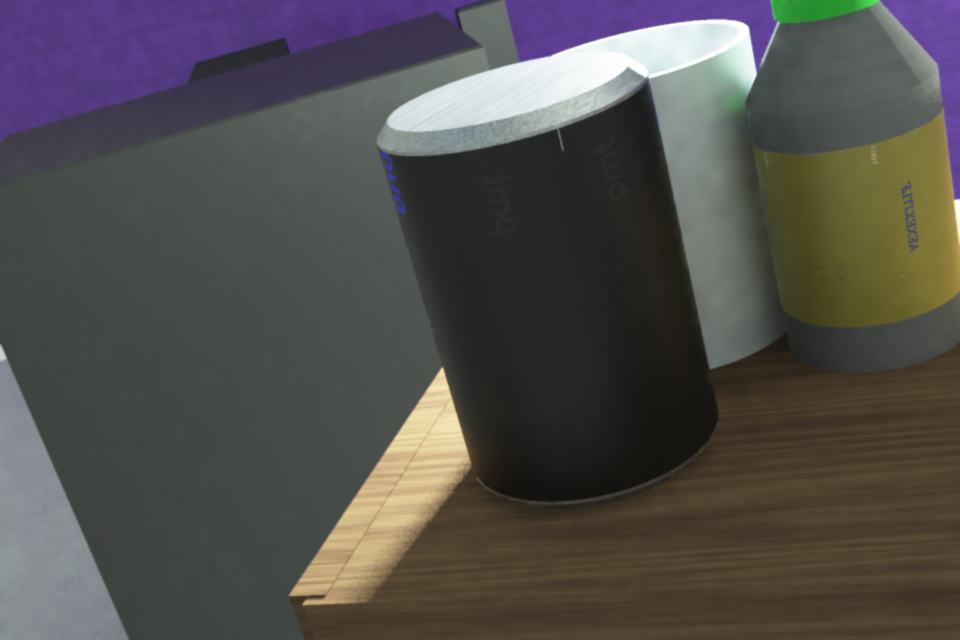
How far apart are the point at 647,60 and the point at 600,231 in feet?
0.48

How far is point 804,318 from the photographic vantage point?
377mm

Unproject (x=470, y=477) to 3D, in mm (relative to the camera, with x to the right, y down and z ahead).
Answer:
(-3, 47, 374)

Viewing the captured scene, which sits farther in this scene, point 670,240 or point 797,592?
point 670,240

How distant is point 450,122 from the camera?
1.024 feet

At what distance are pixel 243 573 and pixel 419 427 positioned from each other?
1659mm

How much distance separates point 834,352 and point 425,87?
4.796 feet

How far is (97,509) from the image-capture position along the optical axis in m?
1.92

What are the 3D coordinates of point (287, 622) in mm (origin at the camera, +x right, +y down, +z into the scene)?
(-313, 492, 2033)

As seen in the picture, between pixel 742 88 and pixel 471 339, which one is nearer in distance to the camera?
pixel 471 339

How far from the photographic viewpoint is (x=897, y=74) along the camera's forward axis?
1.121 feet

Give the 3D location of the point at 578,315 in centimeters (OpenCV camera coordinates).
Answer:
(2.5, -0.1, 31.6)

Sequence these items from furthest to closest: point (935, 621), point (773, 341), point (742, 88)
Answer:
point (773, 341)
point (742, 88)
point (935, 621)

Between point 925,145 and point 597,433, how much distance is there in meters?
0.12

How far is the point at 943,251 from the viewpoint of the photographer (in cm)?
36.2

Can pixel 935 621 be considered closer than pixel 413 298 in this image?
Yes

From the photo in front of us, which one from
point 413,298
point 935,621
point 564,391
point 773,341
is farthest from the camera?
point 413,298

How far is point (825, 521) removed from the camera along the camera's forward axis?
12.10 inches

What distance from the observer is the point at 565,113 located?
301mm

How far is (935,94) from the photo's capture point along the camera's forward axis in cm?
35.0

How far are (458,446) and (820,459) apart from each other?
115 millimetres

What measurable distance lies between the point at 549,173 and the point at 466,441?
0.301 feet

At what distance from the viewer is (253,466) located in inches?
76.11
